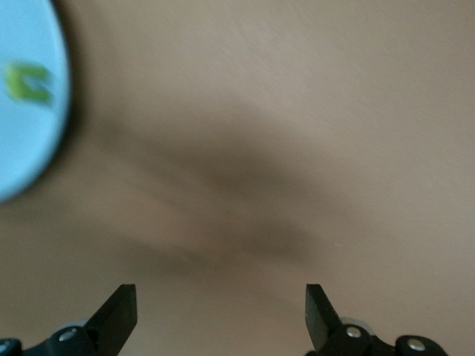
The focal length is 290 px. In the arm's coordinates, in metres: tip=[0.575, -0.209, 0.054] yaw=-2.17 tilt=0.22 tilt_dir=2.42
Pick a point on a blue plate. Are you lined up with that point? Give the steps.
Blue plate: pixel (35, 83)
Spot straight below the gripper: (228, 235)
Error right in the image ≈ -0.121 m
Error up in the image ≈ 0.116 m
Image right, in the arm's axes = (cos(yaw), sin(yaw)) = (cos(-2.17), sin(-2.17)) = (-0.564, -0.826)
Image up, in the arm's axes = (-sin(yaw), cos(yaw)) = (0.826, -0.564)
Move = error right * image right + error up * image up = -0.121 * (-0.564, -0.826) + 0.116 * (0.826, -0.564) = (0.164, 0.035) m
Goal = tip + move = (0.575, -0.209) + (0.164, 0.035) = (0.739, -0.174) m
Distance to move = sqrt(0.164^2 + 0.035^2) = 0.168 m
Lined up (within 0.02 m)? 0.168 >= 0.02, so no
